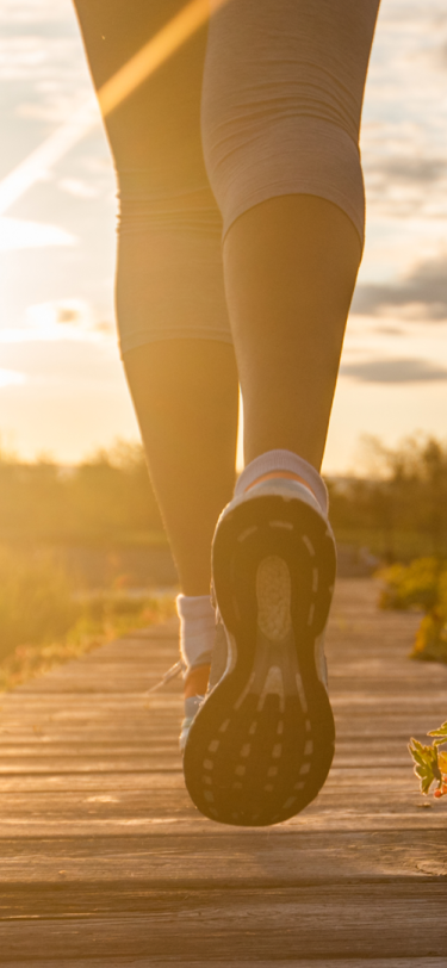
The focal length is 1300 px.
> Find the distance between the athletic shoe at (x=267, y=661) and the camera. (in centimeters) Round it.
97 centimeters
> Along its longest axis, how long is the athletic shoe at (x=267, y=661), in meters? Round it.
0.26 meters
